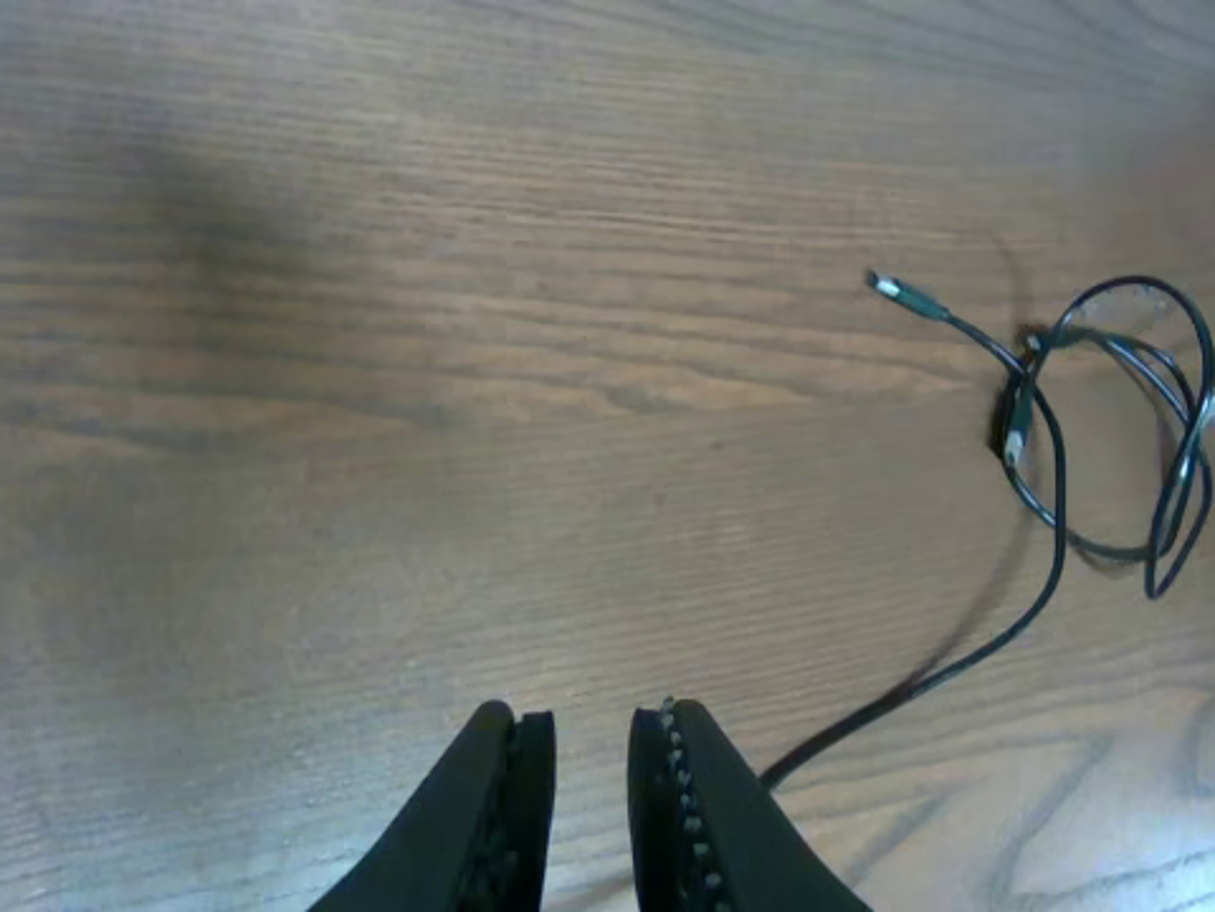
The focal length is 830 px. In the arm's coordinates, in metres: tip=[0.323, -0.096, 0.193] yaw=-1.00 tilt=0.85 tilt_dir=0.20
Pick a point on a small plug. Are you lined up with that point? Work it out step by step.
Small plug: at (894, 290)
Going straight down, the gripper lands at: (355, 729)
Error right in the image ≈ 0.242 m
Error up in the image ≈ 0.212 m
Image right, in the arm's axes = (cos(yaw), sin(yaw)) = (cos(-1.00), sin(-1.00)) = (0.540, -0.841)
Image up, in the arm's axes = (-sin(yaw), cos(yaw)) = (0.841, 0.540)
Move = error right × image right + error up × image up = 0.242 × (0.540, -0.841) + 0.212 × (0.841, 0.540) = (0.309, -0.089) m
New position = tip + move = (0.323, -0.096) + (0.309, -0.089) = (0.632, -0.185) m
Distance to move = √(0.309² + (-0.089)²) = 0.322 m
Lined up (within 0.02 m)? 0.322 ≥ 0.02, so no
